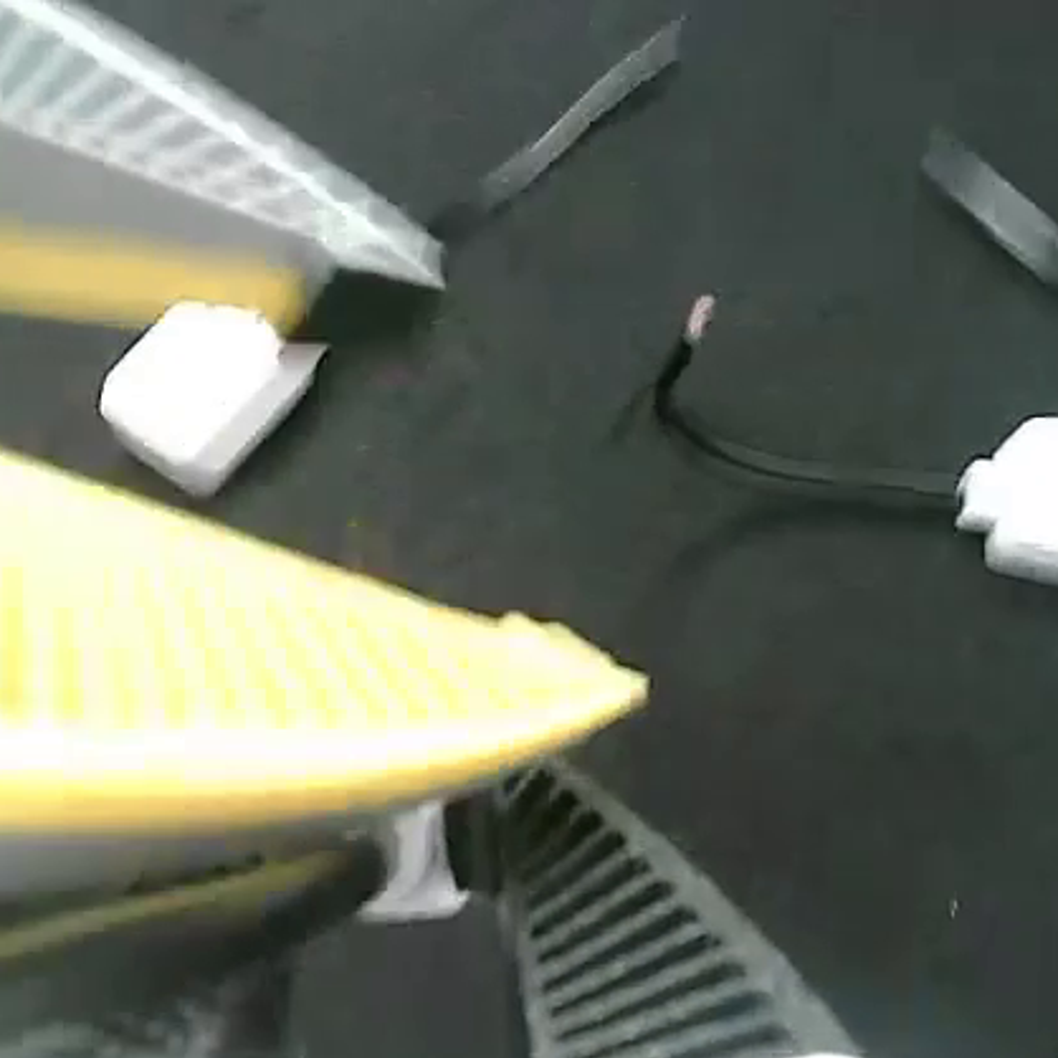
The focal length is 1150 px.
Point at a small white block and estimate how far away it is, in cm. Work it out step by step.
Position in the image: (203, 393)
Edge pixels: (152, 327), (268, 437)
Size in pixels = √((268 - 152)² + (437 - 327)²) = 160 px
Actual size ≈ 3.5 cm
Depth = focal length · actual size / size in pixels = 1150 · 3.5 / 160 = 25.2 cm
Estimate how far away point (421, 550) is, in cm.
26.1
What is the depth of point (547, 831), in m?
0.111
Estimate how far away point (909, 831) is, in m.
0.237
